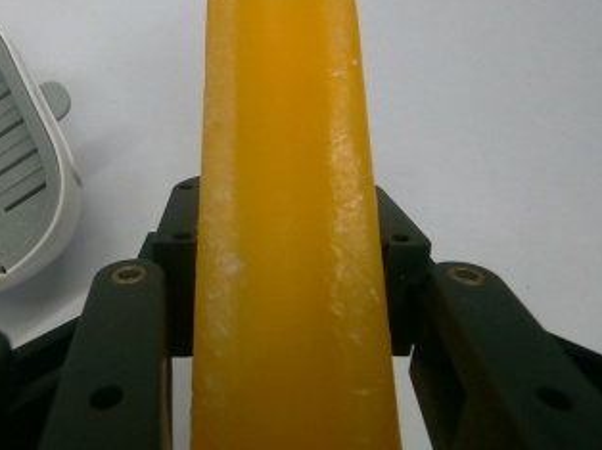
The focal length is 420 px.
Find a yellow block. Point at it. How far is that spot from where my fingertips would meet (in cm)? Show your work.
Where the fingertips would meet: pixel (265, 202), depth ≈ 10.8 cm
Yellow block: pixel (294, 382), depth ≈ 6.6 cm
Ahead = object depth − fingertip depth = 6.6 − 10.8 = -4.2 cm
Right of the fingertips ≈ 0.3 cm
Down from the fingertips ≈ 3.0 cm
Distance = √(ahead² + right² + down²) = √((-4.2)² + 0.3² + 3.0²) = 5.2 cm
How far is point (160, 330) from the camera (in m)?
0.064
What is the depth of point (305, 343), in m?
0.068
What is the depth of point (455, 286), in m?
0.073
